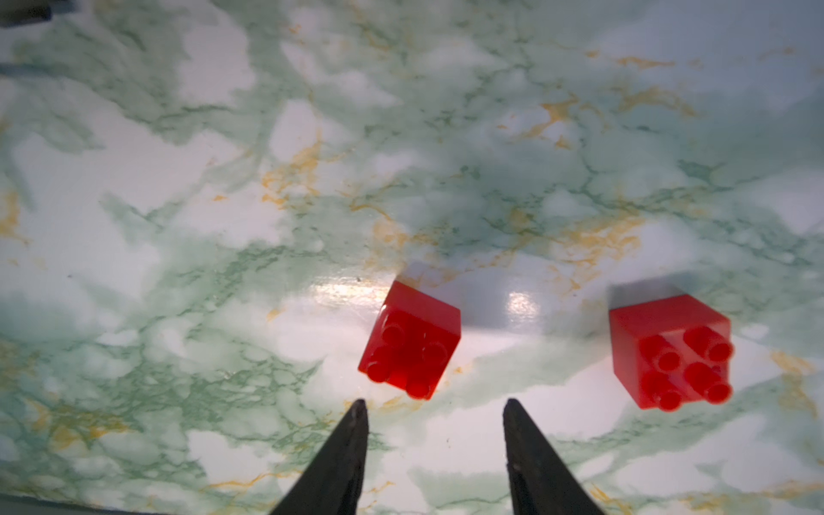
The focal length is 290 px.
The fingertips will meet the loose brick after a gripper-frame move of 0.7 cm left, 1.4 cm up and 1.9 cm forward.
